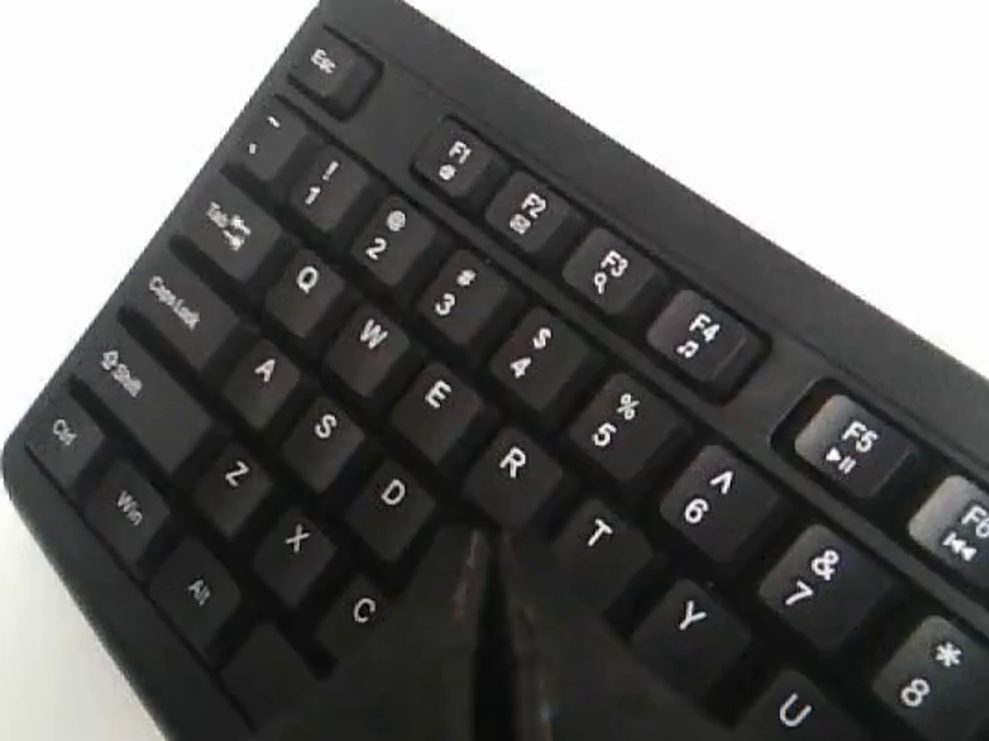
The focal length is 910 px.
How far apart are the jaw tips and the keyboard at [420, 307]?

0.071 m

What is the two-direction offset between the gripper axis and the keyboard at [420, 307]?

left 0.012 m, up 0.028 m

